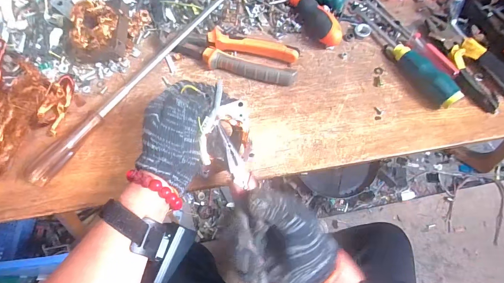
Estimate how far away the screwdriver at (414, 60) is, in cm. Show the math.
Opposite edges: (358, 8), (449, 107)
Actual span parallel to the image plane ~ 18.6 cm
Span in pixels = sqrt((449 - 358)**2 + (107 - 8)**2) = 134 px
Focal length ~ 280 px
Distance from the camera = focal length * actual span / span in pixels = 280 * 18.6 / 134 = 38.9 cm
